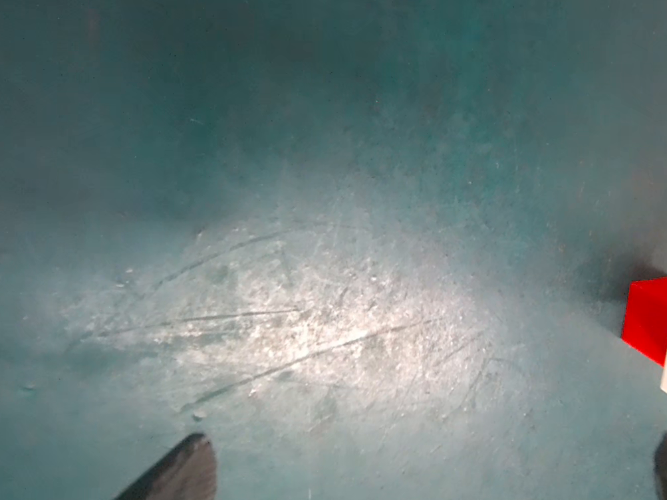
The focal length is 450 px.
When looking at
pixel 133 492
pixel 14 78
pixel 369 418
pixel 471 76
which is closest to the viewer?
pixel 133 492

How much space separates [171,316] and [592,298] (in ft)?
0.593

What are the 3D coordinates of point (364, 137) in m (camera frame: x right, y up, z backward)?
(0.012, 0.037, -0.156)

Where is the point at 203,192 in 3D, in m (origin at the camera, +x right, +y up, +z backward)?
(-0.038, 0.018, -0.152)

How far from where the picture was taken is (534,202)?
0.178 m

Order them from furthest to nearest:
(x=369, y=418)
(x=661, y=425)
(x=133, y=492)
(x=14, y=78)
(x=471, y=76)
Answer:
1. (x=661, y=425)
2. (x=369, y=418)
3. (x=471, y=76)
4. (x=14, y=78)
5. (x=133, y=492)

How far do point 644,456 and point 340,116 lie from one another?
10.27 inches

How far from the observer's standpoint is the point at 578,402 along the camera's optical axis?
0.714 feet

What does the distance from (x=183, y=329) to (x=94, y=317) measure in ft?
0.081

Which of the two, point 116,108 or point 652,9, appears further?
point 652,9

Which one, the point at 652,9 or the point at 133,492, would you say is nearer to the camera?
the point at 133,492

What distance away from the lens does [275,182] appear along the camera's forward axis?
0.155 metres

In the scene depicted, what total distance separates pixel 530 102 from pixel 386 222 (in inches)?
2.91

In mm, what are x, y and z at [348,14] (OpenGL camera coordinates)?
(5, 72, -144)

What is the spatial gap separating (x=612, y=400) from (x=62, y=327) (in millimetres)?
246

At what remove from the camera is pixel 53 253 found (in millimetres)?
150

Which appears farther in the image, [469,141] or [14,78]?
[469,141]

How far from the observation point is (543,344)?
201 mm

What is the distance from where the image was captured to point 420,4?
0.146m

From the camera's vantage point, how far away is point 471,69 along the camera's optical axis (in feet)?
0.511

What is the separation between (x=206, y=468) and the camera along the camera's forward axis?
105 millimetres

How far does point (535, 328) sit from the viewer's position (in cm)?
19.7

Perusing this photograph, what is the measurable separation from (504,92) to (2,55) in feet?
0.496
